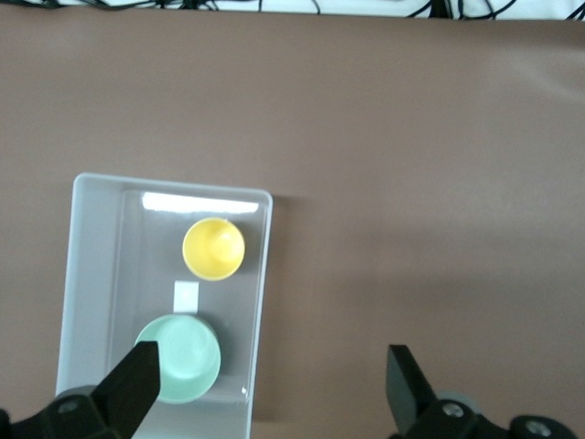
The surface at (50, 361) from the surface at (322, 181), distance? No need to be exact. The distance is about 482 millimeters.
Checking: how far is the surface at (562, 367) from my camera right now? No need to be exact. Looks like 558 millimeters.
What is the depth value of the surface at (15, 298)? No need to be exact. The surface at (15, 298) sits about 571 millimeters away.
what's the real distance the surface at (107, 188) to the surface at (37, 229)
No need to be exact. Around 145 millimeters, point to point.
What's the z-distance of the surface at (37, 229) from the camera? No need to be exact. Approximately 569 millimeters.
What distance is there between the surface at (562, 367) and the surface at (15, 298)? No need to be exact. 812 millimeters or so.
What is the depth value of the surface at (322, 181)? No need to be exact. 561 millimeters or so.
